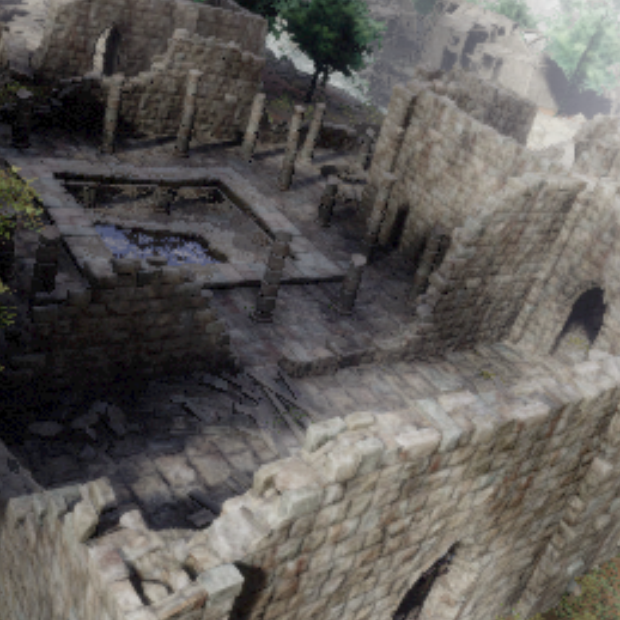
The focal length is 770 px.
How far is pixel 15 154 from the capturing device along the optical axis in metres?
33.1

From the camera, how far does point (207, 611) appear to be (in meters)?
9.43

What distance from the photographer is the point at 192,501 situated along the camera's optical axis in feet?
58.0

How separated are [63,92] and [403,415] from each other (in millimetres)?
29904

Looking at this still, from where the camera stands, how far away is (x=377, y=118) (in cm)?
6336

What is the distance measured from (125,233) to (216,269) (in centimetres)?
421

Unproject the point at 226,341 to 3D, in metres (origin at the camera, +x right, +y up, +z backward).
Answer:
(-2.13, -0.86, -21.43)

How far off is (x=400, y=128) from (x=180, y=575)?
88.7 ft

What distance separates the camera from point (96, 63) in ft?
178

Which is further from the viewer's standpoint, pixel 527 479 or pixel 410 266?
pixel 410 266

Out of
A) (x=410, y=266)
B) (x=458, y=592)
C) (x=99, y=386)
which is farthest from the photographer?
(x=410, y=266)

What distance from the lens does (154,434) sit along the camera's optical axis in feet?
65.7

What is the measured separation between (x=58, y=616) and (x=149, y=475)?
6461mm

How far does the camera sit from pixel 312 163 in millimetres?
42079

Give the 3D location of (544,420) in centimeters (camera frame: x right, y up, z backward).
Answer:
(398, -186, -1242)

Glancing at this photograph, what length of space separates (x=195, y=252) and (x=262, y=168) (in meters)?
10.5

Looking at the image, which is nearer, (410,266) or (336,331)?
(336,331)

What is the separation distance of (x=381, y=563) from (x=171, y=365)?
406 inches

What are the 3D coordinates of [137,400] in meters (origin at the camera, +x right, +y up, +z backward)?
(-4.24, -2.35, -20.55)

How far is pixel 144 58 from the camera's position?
49850 mm

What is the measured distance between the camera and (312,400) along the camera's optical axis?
2293 centimetres

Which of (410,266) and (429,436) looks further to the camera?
(410,266)

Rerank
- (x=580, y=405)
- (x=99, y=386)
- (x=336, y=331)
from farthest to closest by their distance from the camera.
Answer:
(x=336, y=331) > (x=99, y=386) > (x=580, y=405)
